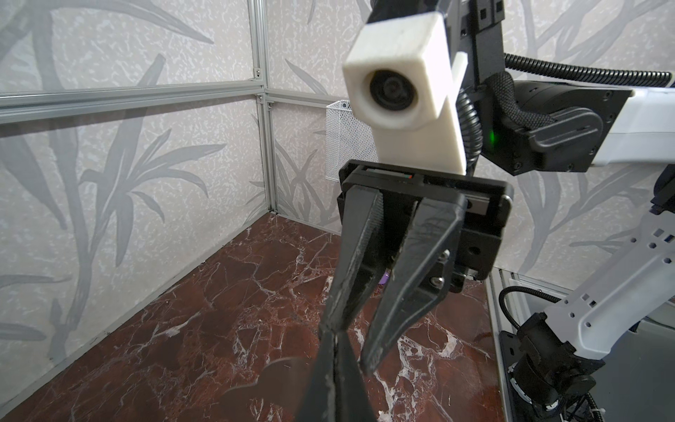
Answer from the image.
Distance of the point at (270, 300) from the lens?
It's 0.547 meters away.
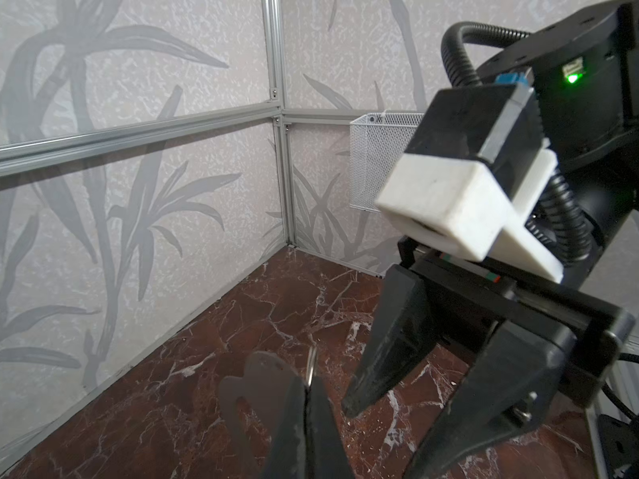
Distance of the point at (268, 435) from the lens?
It's 0.417 meters away.
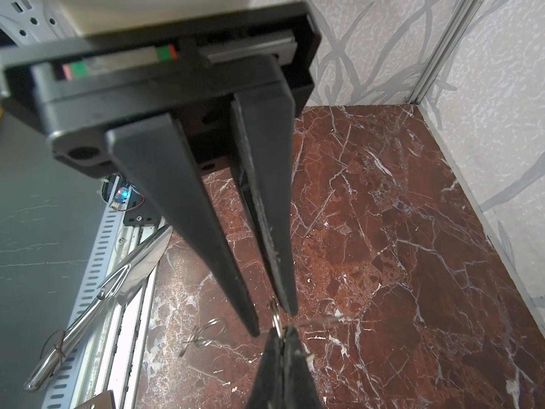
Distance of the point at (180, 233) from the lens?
It's 0.075 meters away.
